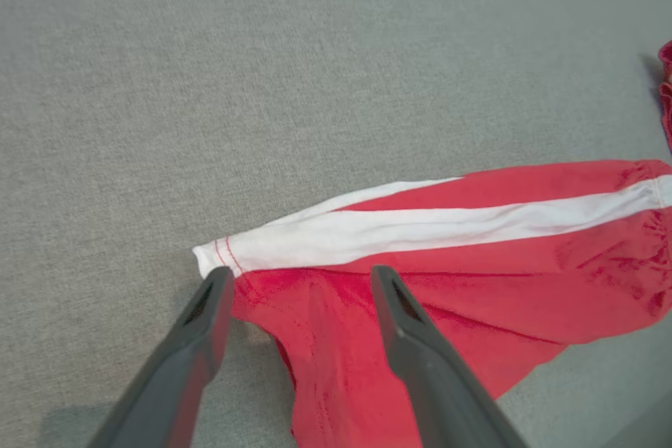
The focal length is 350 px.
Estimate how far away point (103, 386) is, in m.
0.16
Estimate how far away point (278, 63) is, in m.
0.22
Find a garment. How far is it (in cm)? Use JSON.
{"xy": [495, 265], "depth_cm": 21.2}
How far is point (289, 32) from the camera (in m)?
0.23
